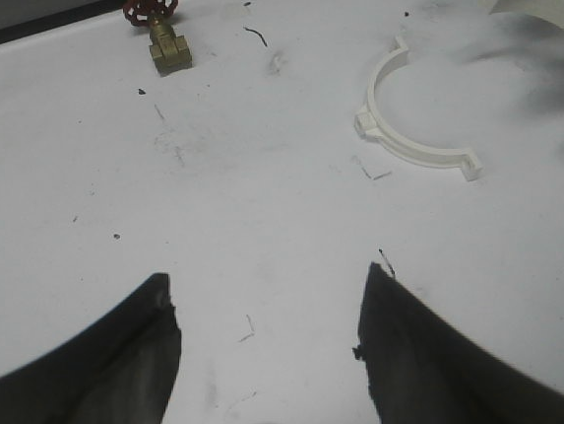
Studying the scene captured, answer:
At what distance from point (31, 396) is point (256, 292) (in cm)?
29.1

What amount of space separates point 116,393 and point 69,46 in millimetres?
462

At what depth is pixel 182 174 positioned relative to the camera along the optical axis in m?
0.40

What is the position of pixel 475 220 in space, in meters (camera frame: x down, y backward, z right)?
(0.006, -0.382, 0.151)

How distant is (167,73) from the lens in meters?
0.45

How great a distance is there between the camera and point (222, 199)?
39.1cm

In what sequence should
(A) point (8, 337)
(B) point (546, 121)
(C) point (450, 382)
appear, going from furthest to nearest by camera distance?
(B) point (546, 121)
(A) point (8, 337)
(C) point (450, 382)

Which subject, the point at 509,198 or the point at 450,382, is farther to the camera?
the point at 509,198

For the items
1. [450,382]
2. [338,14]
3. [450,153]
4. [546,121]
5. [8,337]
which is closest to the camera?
[450,382]

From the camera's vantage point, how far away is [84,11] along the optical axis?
0.48 meters

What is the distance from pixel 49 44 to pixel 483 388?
1.654 ft

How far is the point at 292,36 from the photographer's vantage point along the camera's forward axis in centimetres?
46.9

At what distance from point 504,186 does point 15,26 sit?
1.572 ft

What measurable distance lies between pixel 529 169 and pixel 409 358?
360 mm

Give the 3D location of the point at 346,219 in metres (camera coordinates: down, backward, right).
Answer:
(0.006, -0.383, 0.051)

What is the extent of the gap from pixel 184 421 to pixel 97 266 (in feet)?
0.43

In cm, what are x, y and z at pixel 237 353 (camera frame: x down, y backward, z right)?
(9.8, -33.9, -3.1)

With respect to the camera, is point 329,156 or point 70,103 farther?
point 70,103

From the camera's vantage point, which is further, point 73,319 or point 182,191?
point 182,191

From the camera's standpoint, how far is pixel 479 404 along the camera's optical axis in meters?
0.07

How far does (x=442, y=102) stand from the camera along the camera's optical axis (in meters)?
0.43

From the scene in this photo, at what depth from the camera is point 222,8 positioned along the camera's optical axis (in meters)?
0.49

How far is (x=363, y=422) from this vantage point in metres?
0.32
